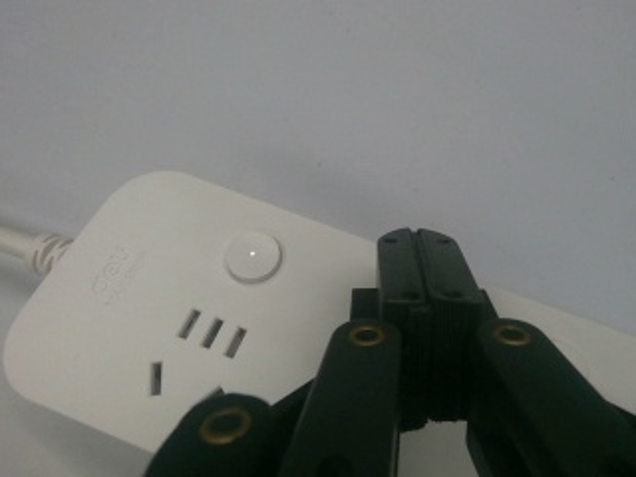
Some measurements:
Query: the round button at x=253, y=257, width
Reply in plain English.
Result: The estimated width of the round button at x=253, y=257 is 1.4 cm.
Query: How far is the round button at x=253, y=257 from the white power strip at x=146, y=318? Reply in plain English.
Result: The actual distance between the round button at x=253, y=257 and the white power strip at x=146, y=318 is close to 3.0 cm.
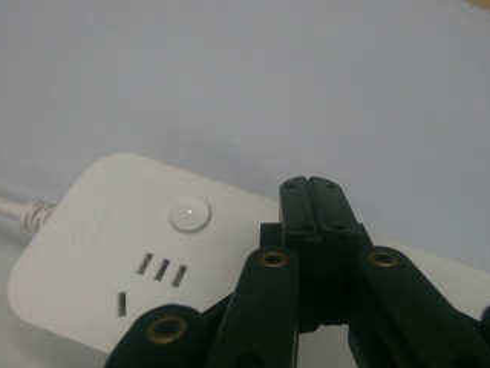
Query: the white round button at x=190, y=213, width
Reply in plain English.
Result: The estimated width of the white round button at x=190, y=213 is 1.4 cm.
